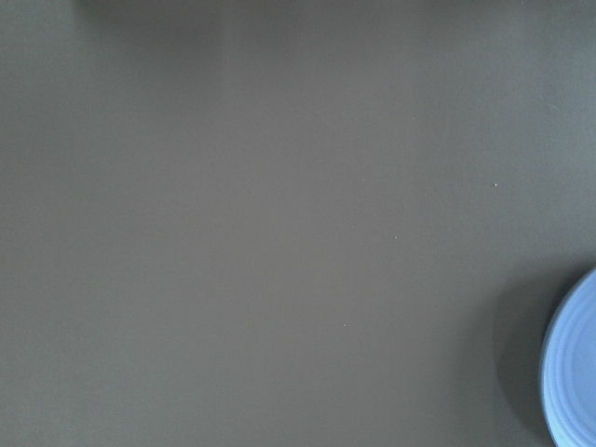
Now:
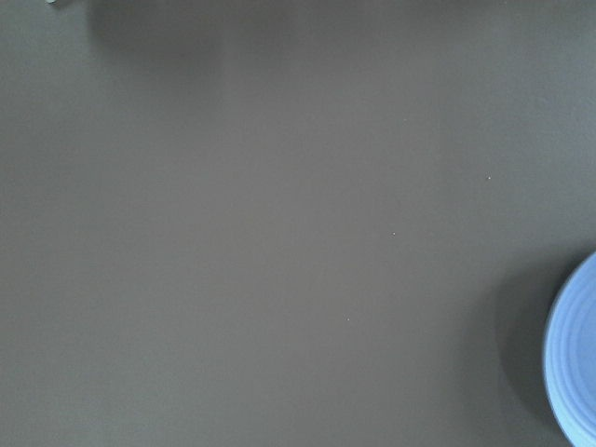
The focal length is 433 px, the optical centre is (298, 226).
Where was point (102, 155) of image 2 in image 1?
[86, 140]
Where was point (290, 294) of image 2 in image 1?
[285, 298]
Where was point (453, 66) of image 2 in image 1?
[465, 65]
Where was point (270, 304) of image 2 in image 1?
[263, 308]
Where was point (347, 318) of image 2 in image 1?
[344, 325]
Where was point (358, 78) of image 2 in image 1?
[366, 72]
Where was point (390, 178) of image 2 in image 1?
[395, 180]
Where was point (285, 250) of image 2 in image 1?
[282, 251]
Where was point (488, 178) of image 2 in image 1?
[494, 184]
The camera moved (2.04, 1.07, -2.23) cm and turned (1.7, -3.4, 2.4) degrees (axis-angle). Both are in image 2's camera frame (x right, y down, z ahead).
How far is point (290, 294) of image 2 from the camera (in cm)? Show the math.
Match in image 1: (285, 298)
Lens distortion: small
Without the rotation = (285, 298) rotated by (-1.7, 3.4, -2.4) degrees = (314, 311)
Disparity in x = 314 - 290 = 24 px
Pixels from centre = 314 - 298 = 16 px
Depth = (focal length * move right - pixels from centre * move ahead) / disparity = (433 * 2.04 - 16 * (-2.23)) / 24 = (883.32 - (-35.68)) / 24 = 919 / 24 = 38.3 cm
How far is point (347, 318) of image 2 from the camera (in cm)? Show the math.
Match in image 1: (344, 325)
Lens distortion: small
Without the rotation = (344, 325) rotated by (-1.7, 3.4, -2.4) degrees = (375, 337)
Disparity in x = 375 - 347 = 28 px
Pixels from centre = 375 - 298 = 77 px
Depth = (focal length * move right - pixels from centre * move ahead) / disparity = (433 * 2.04 - 77 * (-2.23)) / 28 = (883.32 - (-171.71)) / 28 = 1055.03 / 28 = 37.7 cm
